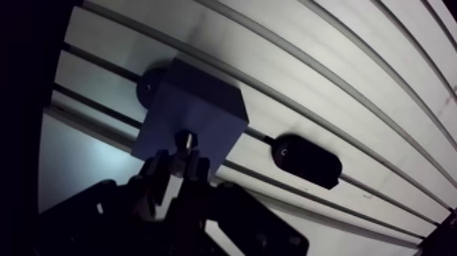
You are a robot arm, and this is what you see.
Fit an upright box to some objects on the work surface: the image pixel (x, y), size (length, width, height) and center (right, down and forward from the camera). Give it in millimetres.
- black plastic part: [294, 154], [97, 42, 30], [94, 41, 297] mm

